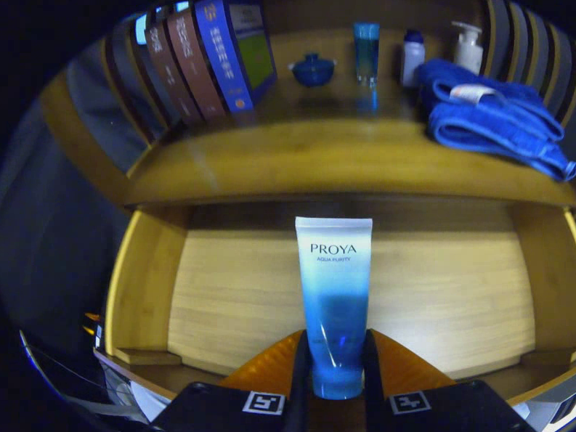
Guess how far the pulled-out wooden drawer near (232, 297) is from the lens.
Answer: 28.4 centimeters
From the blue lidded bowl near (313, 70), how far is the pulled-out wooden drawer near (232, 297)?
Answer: 38.2 centimeters
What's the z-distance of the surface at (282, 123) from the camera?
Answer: 27.6 centimeters
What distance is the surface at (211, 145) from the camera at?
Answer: 28.1 centimeters
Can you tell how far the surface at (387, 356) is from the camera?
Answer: 8.8 centimeters
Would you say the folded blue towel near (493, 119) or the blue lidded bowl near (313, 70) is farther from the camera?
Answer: the blue lidded bowl
